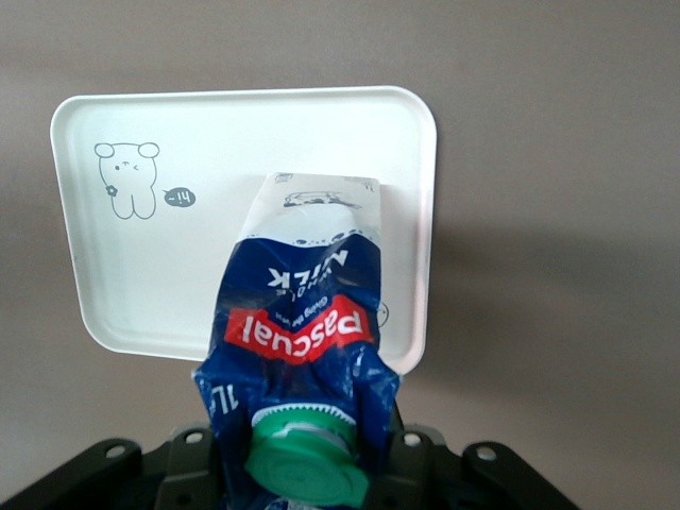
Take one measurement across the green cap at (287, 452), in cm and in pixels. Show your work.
Real size ≈ 2.7 cm
Opposite edges: (251, 445), (353, 465)
Size in the image = sqrt((353 - 251)^2 + (465 - 445)^2) = 104 px
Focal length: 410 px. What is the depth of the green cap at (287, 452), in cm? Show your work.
Depth = focal length * real size / size in the image = 410 * 2.7 / 104 = 10.6 cm
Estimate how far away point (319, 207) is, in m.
0.183
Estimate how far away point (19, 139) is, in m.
0.357
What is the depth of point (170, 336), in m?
0.376
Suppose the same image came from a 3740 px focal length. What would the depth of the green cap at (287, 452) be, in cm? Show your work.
Depth = focal length * real size / size in the image = 3740 * 2.7 / 104 = 97.1 cm
